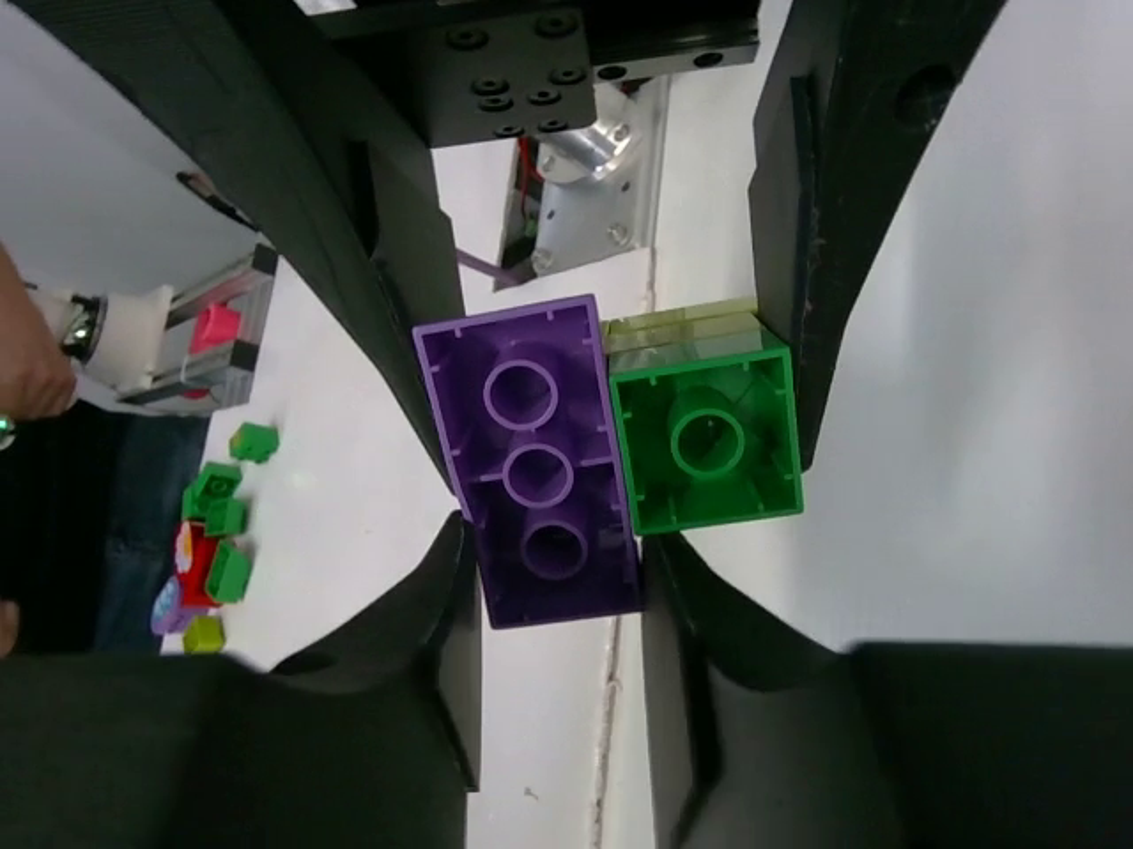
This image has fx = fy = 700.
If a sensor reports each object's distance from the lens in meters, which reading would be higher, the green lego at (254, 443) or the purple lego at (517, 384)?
The green lego.
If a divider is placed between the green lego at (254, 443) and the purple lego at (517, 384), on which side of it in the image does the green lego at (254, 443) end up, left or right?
Left.
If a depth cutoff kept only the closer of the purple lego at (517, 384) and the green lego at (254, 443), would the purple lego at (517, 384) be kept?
Yes.
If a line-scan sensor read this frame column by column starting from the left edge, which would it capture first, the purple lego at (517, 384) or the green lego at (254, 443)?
The green lego.
